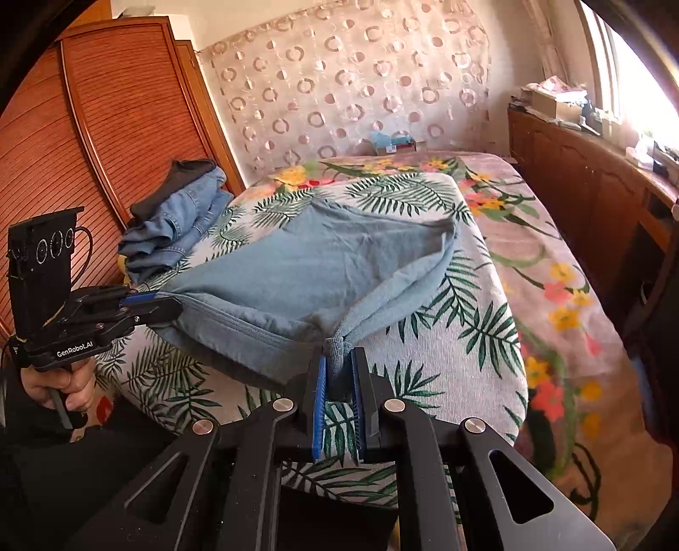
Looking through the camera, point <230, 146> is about 206.3 centimetres away.
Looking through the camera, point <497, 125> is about 145.5 centimetres away.
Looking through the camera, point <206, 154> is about 120.1 centimetres away.
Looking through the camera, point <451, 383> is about 17.1 centimetres away.
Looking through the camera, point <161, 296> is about 17.5 centimetres away.
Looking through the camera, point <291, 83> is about 159.5 centimetres away.
